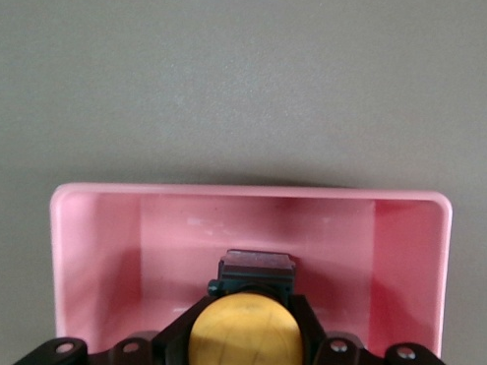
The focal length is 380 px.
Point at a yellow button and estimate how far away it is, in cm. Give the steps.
Position in the image: (244, 343)
Edge pixels: (189, 352), (301, 352)
Span in pixels = 301 - 189 = 112 px
True span ≈ 3.7 cm
Distance = focal length · true span / span in pixels = 380 · 3.7 / 112 = 12.6 cm
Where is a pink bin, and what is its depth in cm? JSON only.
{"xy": [139, 249], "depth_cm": 20.4}
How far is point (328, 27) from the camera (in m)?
0.200
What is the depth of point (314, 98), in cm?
20.3
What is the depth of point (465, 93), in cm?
20.6
